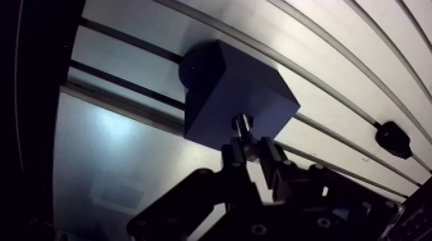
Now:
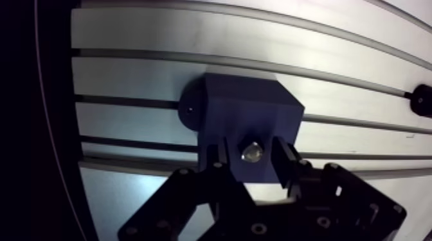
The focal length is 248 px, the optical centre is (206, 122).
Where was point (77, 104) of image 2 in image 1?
[80, 27]
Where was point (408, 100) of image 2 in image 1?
[376, 129]
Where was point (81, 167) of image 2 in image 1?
[62, 92]
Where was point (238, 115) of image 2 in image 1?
[244, 92]
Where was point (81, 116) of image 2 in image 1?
[80, 41]
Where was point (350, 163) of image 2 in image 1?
[307, 162]
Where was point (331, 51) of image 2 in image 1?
[331, 64]
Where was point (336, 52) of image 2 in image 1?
[335, 66]
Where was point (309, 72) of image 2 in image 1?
[305, 73]
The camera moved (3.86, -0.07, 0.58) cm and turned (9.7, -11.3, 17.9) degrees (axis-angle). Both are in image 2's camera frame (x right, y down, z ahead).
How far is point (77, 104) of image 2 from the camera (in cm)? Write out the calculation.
Match in image 1: (80, 27)
Lens distortion: too large to triangulate
Depth by eye ≈ 24.1 cm
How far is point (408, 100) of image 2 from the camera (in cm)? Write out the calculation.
Match in image 1: (376, 129)
Lens distortion: too large to triangulate
Depth by eye ≈ 25.6 cm
